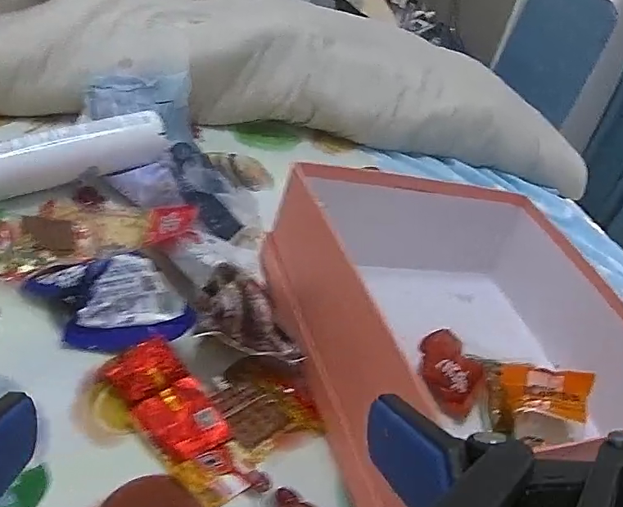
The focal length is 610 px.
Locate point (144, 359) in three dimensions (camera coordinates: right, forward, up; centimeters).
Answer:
(-12.4, 44.4, -7.9)

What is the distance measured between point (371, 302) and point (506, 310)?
34.3 centimetres

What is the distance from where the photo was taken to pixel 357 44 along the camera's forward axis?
101.4 centimetres

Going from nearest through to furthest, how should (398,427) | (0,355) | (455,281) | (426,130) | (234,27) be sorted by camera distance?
(398,427) → (0,355) → (455,281) → (234,27) → (426,130)

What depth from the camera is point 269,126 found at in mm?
911

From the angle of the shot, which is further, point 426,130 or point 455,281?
point 426,130

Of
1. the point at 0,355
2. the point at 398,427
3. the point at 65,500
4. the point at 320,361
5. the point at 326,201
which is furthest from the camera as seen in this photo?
the point at 326,201

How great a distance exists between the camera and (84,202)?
2.016 ft

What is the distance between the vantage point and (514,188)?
1007 millimetres

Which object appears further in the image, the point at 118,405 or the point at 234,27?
the point at 234,27

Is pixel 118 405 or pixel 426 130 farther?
pixel 426 130

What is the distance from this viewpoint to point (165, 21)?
31.80 inches

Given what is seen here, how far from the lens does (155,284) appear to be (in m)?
0.481

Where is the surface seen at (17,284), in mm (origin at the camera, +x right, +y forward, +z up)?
(-252, 487, -27)

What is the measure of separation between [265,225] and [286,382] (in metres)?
0.230

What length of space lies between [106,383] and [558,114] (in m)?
1.764

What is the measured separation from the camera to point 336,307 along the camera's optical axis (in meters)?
0.481

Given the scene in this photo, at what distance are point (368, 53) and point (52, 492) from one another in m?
0.858

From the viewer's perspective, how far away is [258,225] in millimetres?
638

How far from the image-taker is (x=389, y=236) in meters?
0.672

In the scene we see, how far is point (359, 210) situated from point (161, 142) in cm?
22.2

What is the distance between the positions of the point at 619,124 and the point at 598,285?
7.002 ft

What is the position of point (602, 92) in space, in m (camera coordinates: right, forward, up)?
(1.259, 2.338, 0.666)
